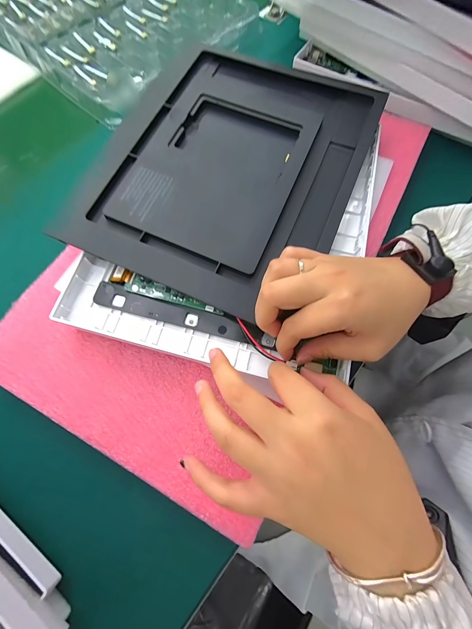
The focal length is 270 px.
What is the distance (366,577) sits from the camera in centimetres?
14.5

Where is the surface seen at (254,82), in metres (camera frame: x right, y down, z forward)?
(0.019, -0.267, 0.320)

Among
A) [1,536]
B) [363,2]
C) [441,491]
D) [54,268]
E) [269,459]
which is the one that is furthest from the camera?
[363,2]

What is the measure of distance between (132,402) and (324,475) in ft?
0.539

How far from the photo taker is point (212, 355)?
20.2cm

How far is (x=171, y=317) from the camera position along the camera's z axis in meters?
0.242

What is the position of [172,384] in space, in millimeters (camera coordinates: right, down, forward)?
(-58, 63, 240)

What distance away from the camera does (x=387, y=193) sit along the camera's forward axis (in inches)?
12.07

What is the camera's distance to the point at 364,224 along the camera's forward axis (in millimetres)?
271

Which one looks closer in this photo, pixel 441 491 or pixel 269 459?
pixel 269 459

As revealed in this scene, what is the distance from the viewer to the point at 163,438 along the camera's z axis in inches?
8.84

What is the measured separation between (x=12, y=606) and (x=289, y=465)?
0.201 meters

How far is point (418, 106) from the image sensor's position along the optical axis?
13.85 inches

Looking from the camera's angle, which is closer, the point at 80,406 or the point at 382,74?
the point at 80,406

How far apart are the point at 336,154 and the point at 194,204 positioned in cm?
16.2

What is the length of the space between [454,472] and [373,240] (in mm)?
212

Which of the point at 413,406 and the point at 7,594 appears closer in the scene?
the point at 7,594

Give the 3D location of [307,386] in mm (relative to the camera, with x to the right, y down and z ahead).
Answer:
(44, 46, 171)

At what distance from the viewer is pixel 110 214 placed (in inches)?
9.78

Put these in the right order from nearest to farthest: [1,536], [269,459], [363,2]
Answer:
[269,459] < [1,536] < [363,2]

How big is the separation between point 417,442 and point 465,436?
6.1 centimetres

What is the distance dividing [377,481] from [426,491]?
0.151 metres

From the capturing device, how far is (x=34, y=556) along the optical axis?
199 mm
